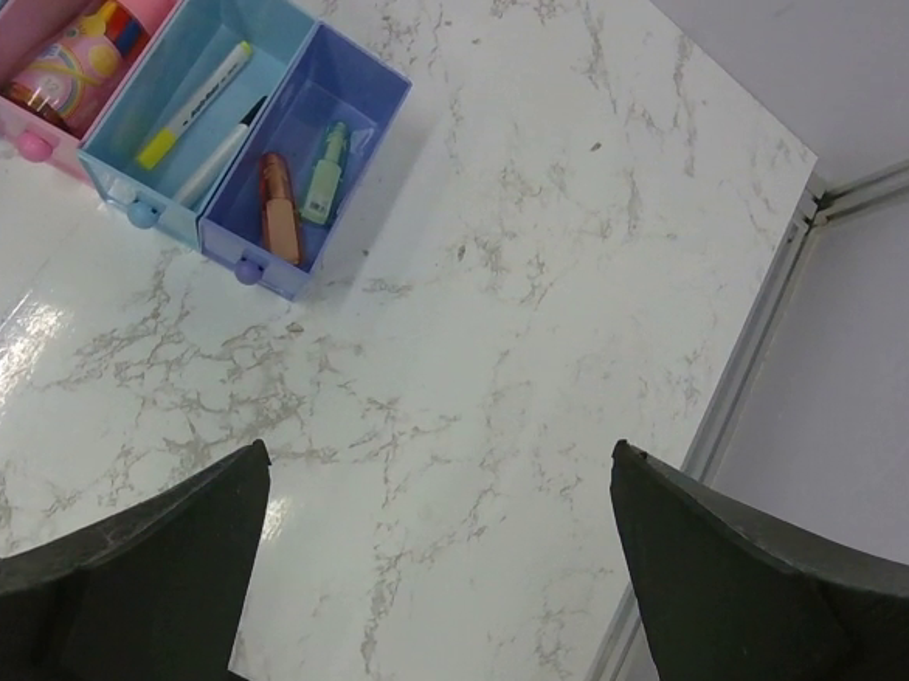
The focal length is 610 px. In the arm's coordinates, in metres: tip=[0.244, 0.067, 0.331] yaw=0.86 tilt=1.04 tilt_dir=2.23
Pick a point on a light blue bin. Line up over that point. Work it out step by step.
Light blue bin: at (205, 30)
Going straight down, the gripper lands at: (304, 458)
Error right in the picture ≈ -0.081 m
Error up in the picture ≈ 0.307 m
Picture right, in the arm's axes = (cos(yaw), sin(yaw)) = (cos(0.86), sin(0.86)) = (0.652, 0.758)
Picture up, in the arm's axes = (-sin(yaw), cos(yaw)) = (-0.758, 0.652)
Move = error right × picture right + error up × picture up = -0.081 × (0.652, 0.758) + 0.307 × (-0.758, 0.652) = (-0.286, 0.139) m
New position = tip + move = (0.244, 0.067) + (-0.286, 0.139) = (-0.042, 0.206) m
Distance to move = √((-0.286)² + 0.139²) = 0.318 m
Lined up already (within 0.02 m)? 0.318 ≥ 0.02, so no
